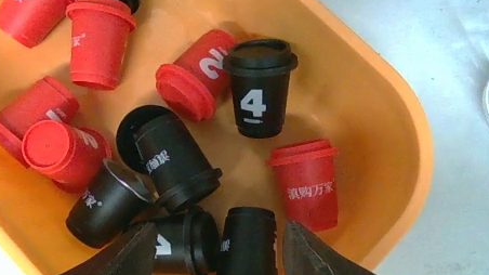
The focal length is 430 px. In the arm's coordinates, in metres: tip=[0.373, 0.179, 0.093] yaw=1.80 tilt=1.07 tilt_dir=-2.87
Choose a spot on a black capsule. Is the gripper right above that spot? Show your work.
Black capsule: at (249, 252)
Spot straight below the gripper: (216, 244)
Offset right in the picture ≈ 0.015 m
Offset up in the picture ≈ -0.003 m
Picture right, in the arm's axes = (cos(yaw), sin(yaw)) = (cos(1.80), sin(1.80)) = (-0.227, 0.974)
Picture up, in the arm's axes = (-sin(yaw), cos(yaw)) = (-0.974, -0.227)
Move = offset right × picture right + offset up × picture up = 0.015 × (-0.227, 0.974) + (-0.003) × (-0.974, -0.227) = (0.000, 0.015) m
New position = tip + move = (0.373, 0.179) + (0.000, 0.015) = (0.373, 0.194) m
Length of the move = √(0.000² + 0.015²) = 0.015 m
Lined up (within 0.02 m)? 0.015 < 0.02, so yes
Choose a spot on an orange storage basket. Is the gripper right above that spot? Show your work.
Orange storage basket: at (381, 109)
Spot straight below the gripper: (216, 244)
Offset right in the picture ≈ 0.074 m
Offset up in the picture ≈ 0.057 m
Picture right, in the arm's axes = (cos(yaw), sin(yaw)) = (cos(1.80), sin(1.80)) = (-0.227, 0.974)
Picture up, in the arm's axes = (-sin(yaw), cos(yaw)) = (-0.974, -0.227)
Move = offset right × picture right + offset up × picture up = 0.074 × (-0.227, 0.974) + 0.057 × (-0.974, -0.227) = (-0.072, 0.059) m
New position = tip + move = (0.373, 0.179) + (-0.072, 0.059) = (0.301, 0.238) m
Length of the move = √((-0.072)² + 0.059²) = 0.093 m
Lined up (within 0.02 m)? 0.093 ≥ 0.02, so no
